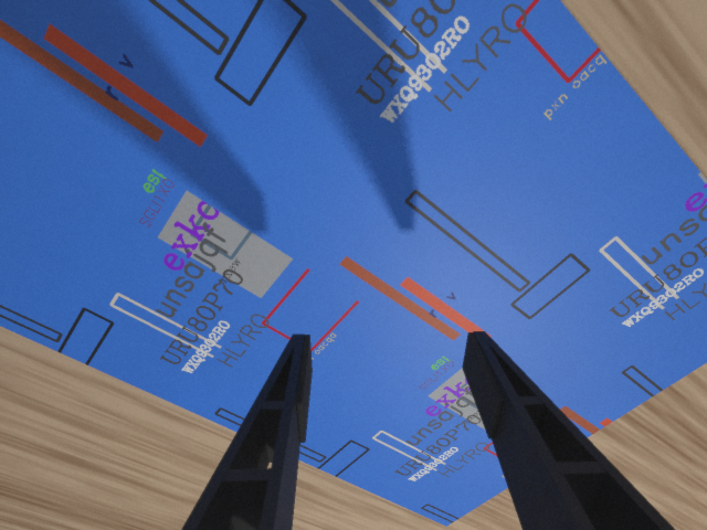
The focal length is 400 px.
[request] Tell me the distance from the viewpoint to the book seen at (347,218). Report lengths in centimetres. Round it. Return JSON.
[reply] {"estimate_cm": 11}
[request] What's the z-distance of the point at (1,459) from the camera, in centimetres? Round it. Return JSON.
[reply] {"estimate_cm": 19}
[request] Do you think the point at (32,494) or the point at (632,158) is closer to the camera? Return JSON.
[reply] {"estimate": "point at (632,158)"}
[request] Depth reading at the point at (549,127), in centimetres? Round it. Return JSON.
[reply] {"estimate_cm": 10}
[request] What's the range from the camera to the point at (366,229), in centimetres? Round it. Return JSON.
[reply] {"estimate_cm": 11}
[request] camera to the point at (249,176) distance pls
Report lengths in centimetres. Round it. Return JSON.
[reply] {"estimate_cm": 11}
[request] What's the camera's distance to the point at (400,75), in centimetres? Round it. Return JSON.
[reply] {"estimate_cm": 10}
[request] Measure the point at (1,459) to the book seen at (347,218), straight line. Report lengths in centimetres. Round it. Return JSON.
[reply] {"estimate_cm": 21}
